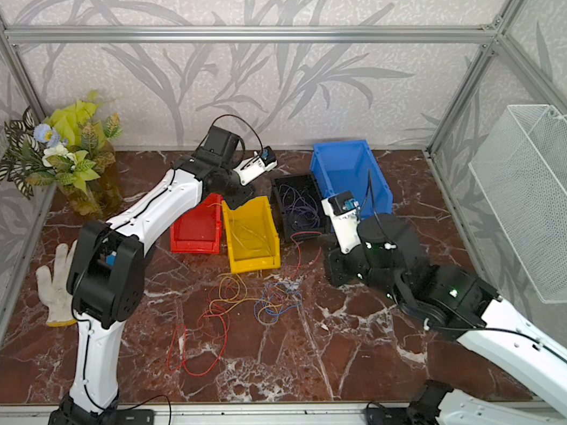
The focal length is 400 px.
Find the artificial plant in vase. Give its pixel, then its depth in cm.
(70, 149), 90.2 cm
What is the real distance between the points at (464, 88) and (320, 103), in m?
0.39
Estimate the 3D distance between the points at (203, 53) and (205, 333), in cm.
68.6
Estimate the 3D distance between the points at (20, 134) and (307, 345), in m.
0.80
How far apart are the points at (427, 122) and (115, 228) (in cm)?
104.1
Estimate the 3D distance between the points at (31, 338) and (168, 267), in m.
0.33
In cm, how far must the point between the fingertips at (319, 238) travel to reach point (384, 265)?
20.6
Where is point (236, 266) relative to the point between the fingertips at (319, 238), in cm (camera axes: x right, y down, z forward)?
-14.8, 9.6, 21.0
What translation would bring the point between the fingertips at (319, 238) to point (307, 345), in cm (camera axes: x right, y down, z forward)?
0.4, 24.9, 12.9
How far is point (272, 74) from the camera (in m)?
1.09
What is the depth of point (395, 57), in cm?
104.9
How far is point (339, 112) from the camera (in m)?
1.19
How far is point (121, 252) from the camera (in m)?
0.52
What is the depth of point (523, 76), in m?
0.89
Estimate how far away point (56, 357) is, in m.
0.84
